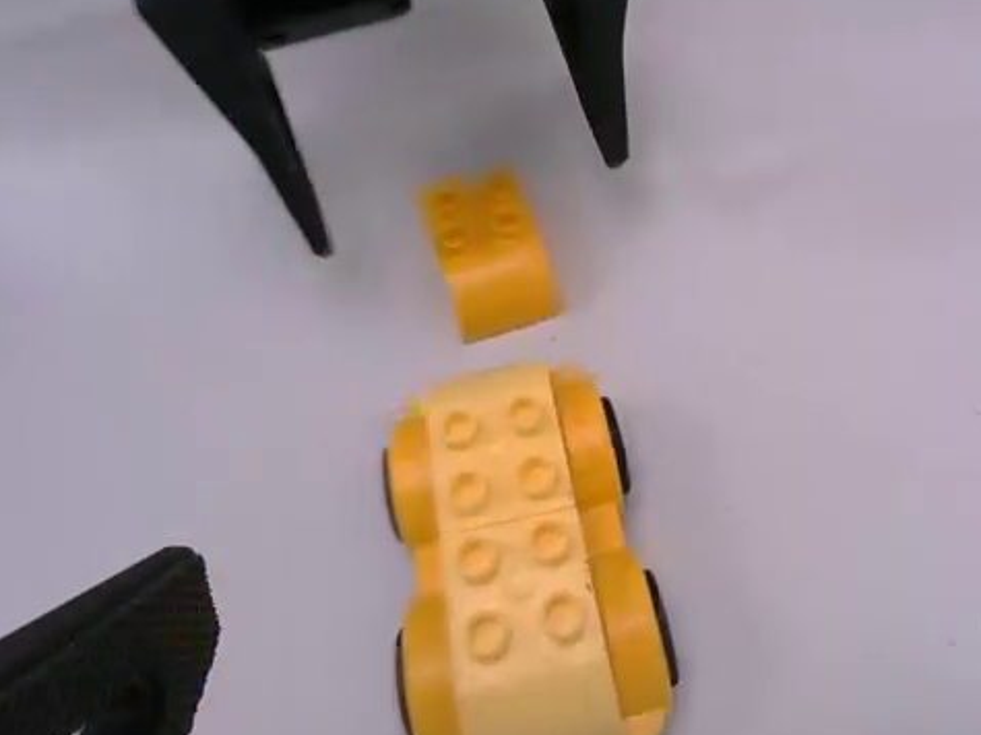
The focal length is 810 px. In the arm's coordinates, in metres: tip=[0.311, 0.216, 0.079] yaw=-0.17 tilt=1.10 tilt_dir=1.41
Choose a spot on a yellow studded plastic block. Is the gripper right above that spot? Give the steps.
Yellow studded plastic block: at (480, 221)
Going straight down, the gripper lands at: (619, 723)
Error right in the picture: about -0.041 m
Error up in the picture: about 0.144 m
Picture right, in the arm's axes = (cos(yaw), sin(yaw)) = (cos(-0.17), sin(-0.17)) = (0.986, -0.169)
Picture up, in the arm's axes = (-sin(yaw), cos(yaw)) = (0.169, 0.986)
Move = error right * picture right + error up * picture up = -0.041 * (0.986, -0.169) + 0.144 * (0.169, 0.986) = (-0.016, 0.149) m
Goal = tip + move = (0.311, 0.216) + (-0.016, 0.149) = (0.295, 0.365) m
Distance to move = sqrt((-0.016)^2 + 0.149^2) = 0.150 m
Lined up (within 0.02 m)? 0.150 >= 0.02, so no
